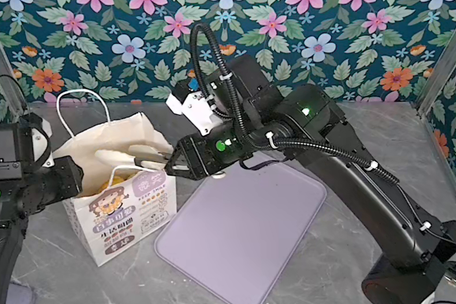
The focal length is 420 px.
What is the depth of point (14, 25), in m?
1.07
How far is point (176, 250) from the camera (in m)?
0.95
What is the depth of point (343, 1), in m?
1.02
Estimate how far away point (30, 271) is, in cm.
92.7
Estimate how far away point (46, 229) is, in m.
1.00
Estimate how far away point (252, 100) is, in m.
0.53
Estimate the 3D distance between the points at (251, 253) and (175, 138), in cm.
38.5
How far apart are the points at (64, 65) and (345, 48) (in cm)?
76.1
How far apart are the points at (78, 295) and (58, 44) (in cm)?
63.0
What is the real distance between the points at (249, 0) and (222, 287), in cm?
66.1
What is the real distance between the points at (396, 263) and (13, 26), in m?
1.01
